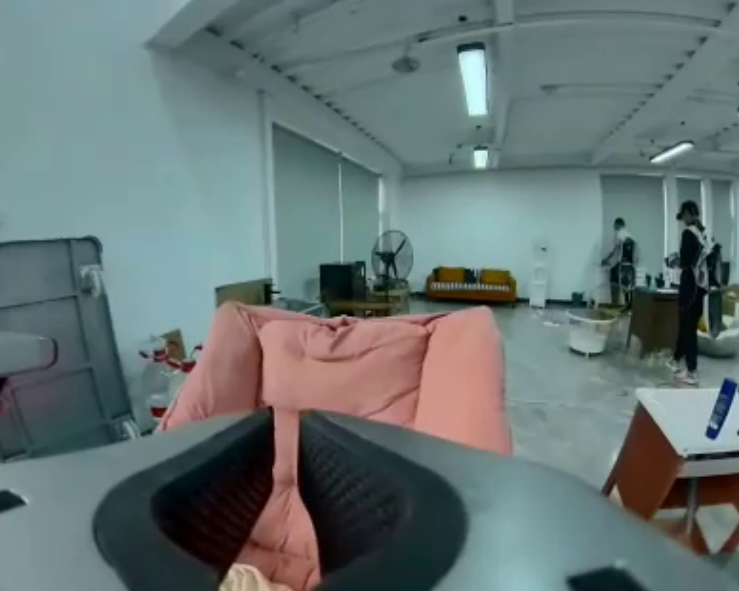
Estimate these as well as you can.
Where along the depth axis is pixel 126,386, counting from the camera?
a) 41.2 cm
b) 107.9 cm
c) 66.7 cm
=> b
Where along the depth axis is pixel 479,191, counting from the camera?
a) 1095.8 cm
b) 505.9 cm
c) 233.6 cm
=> b
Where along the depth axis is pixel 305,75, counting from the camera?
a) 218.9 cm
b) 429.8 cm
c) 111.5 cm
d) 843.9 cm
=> a
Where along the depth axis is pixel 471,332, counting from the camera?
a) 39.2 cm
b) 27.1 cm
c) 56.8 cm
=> c
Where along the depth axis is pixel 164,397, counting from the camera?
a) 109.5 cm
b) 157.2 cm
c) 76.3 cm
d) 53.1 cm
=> a
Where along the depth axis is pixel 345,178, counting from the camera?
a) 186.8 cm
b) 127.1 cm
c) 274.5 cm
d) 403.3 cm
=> d
